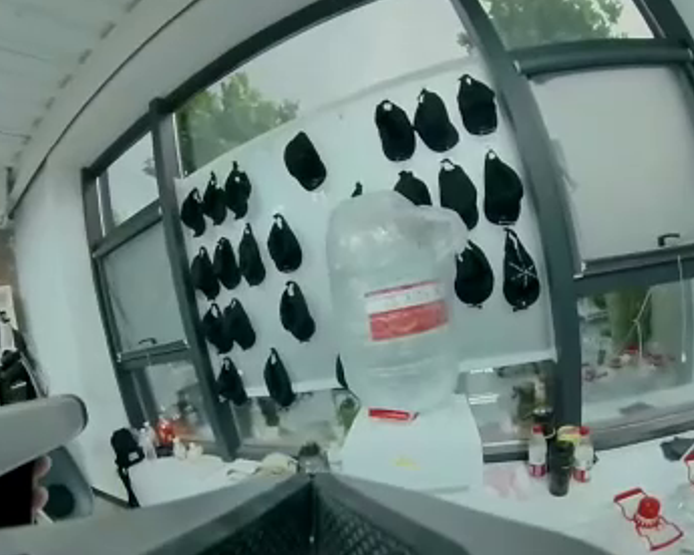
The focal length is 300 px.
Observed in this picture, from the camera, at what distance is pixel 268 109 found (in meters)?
1.399

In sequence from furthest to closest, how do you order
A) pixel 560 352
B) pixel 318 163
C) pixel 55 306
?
pixel 55 306 > pixel 318 163 > pixel 560 352

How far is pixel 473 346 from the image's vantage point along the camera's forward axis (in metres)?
1.115

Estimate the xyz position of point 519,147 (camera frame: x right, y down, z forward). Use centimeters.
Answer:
(61.4, -47.6, 100.3)

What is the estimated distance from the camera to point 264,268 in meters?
1.408

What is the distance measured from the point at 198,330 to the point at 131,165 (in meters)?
1.278

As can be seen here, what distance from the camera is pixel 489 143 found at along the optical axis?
1.078 m

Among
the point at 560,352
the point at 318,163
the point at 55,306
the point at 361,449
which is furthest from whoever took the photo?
the point at 55,306

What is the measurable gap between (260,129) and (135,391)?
6.290ft

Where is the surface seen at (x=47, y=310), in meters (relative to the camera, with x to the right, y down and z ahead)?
(-1.993, 0.141, 1.491)

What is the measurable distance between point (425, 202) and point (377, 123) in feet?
1.257

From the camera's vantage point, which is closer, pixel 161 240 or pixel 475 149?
pixel 475 149

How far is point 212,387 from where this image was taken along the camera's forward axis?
1447mm

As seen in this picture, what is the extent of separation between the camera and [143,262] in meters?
1.634

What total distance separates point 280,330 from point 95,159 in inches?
77.03

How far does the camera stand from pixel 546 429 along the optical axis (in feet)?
2.900

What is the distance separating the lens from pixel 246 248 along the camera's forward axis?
1.401 meters

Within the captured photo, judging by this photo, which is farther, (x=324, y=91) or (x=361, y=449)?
(x=324, y=91)

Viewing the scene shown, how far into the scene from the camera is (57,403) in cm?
10.4

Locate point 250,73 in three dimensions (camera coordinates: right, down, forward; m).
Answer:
(-0.482, -1.088, 1.441)

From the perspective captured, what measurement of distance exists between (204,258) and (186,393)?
2.784 feet

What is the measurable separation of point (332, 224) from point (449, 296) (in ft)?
0.990

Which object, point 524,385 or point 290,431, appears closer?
point 524,385
